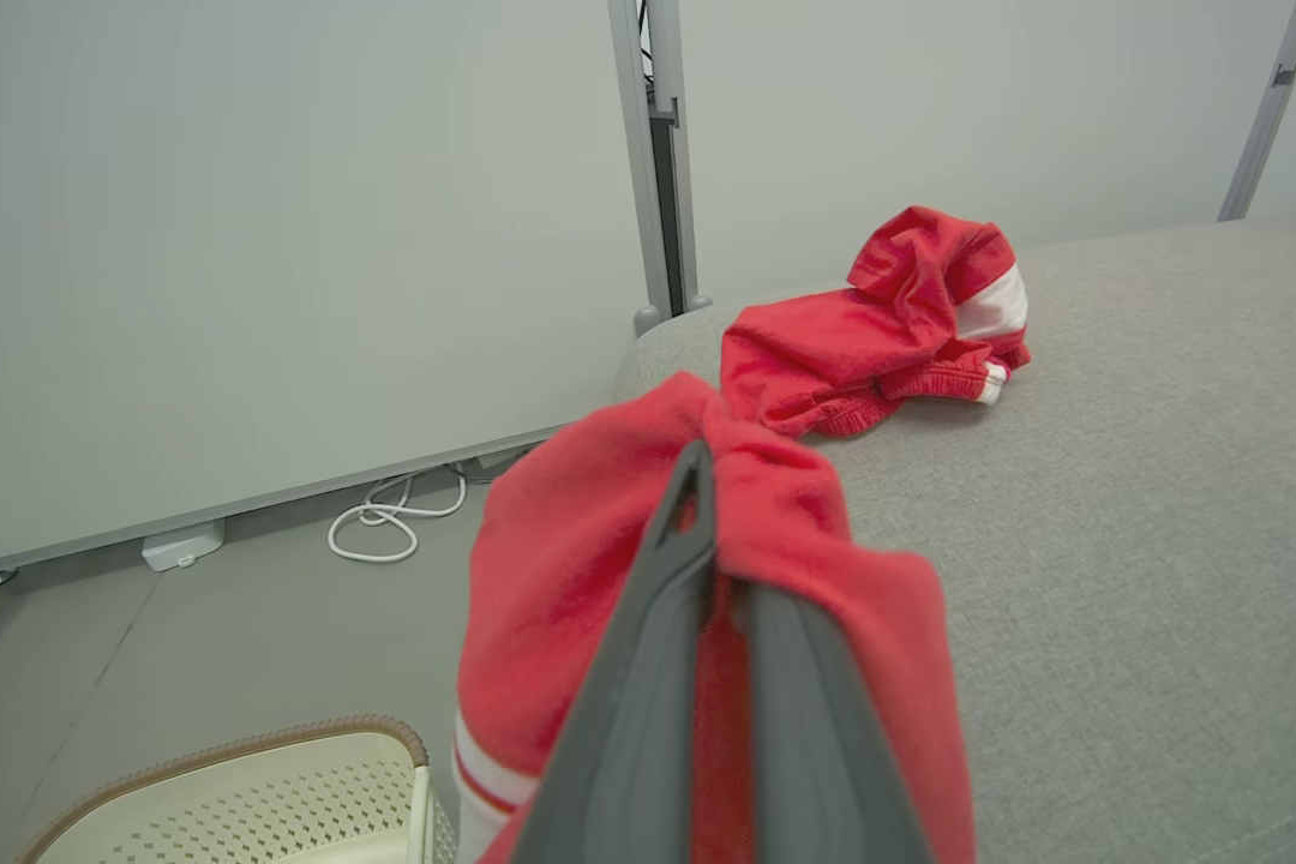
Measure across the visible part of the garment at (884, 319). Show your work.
Actual size ≈ 18.7 cm
Edges: (721, 355), (1024, 289)
Apparent size = √((1024 - 721)² + (355 - 289)²) = 310 px
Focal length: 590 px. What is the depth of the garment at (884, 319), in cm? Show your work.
Depth = focal length · actual size / apparent size = 590 · 18.7 / 310 = 35.6 cm
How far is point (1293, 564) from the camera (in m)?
0.259
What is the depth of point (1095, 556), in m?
0.271
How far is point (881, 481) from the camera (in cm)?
31.8
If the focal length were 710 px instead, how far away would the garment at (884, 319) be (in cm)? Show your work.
Depth = focal length · actual size / apparent size = 710 · 18.7 / 310 = 42.8 cm
